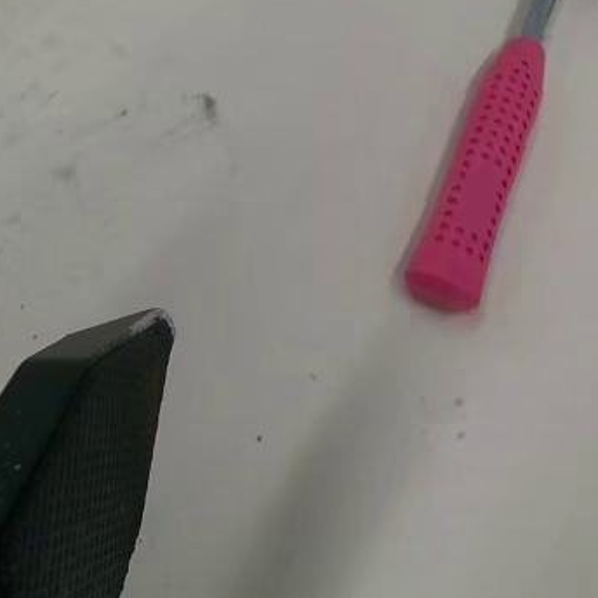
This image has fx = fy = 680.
<question>In a left-right mirrored copy of this photo, which side shows the pink handle, right or left?</question>
<answer>left</answer>
<question>Before grasping, the arm should get the pink handle into the image centre. Should the camera yaw left or right?</question>
<answer>right</answer>
